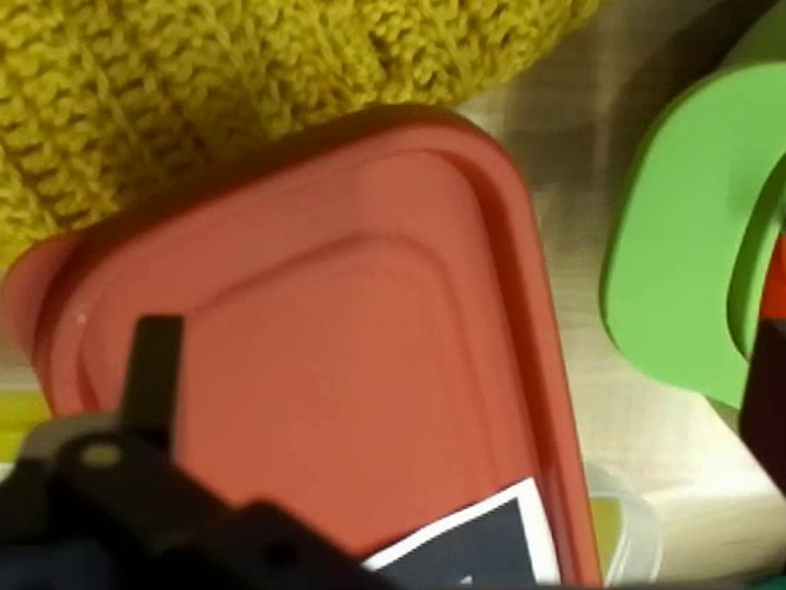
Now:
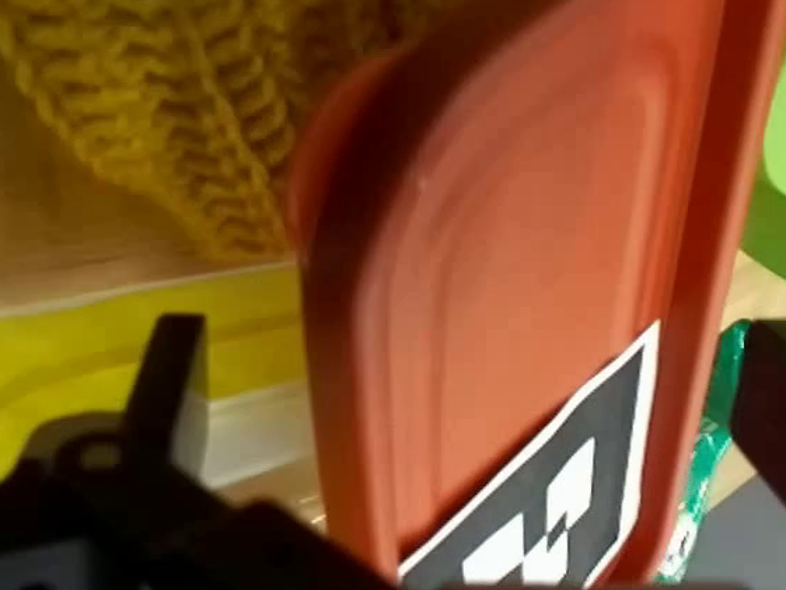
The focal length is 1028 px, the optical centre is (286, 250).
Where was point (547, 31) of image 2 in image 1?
[182, 231]
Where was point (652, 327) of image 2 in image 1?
[524, 483]
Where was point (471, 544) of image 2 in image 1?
out of view
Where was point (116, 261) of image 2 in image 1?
hidden
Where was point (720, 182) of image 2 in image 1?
[530, 362]
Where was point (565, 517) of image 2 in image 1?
out of view
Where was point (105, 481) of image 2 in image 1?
on the gripper
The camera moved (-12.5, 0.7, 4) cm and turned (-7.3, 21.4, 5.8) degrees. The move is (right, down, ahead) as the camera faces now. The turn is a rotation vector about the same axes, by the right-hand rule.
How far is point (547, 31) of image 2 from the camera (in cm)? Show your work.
Match in image 1: (182, 231)
Lens distortion: small
Without the rotation = (182, 231) rotated by (7.3, -21.4, -5.8) degrees = (-254, 121)
Shift in x = -254 - 547 = -801 px
Pixels from centre = -254 - 286 = -540 px
Depth = (focal length * move right - pixels from centre * move ahead) / shift = (1028 * (-12.5) - (-540) * 4) / (-801) = (-12850 - (-2160)) / (-801) = -10690 / (-801) = 13.3 cm
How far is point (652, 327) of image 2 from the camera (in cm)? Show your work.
Match in image 1: (524, 483)
Lens distortion: small
Without the rotation = (524, 483) rotated by (7.3, -21.4, -5.8) degrees = (149, 339)
Shift in x = 149 - 652 = -503 px
Pixels from centre = 149 - 286 = -137 px
Depth = (focal length * move right - pixels from centre * move ahead) / shift = (1028 * (-12.5) - (-137) * 4) / (-503) = (-12850 - (-548)) / (-503) = -12302 / (-503) = 24.5 cm
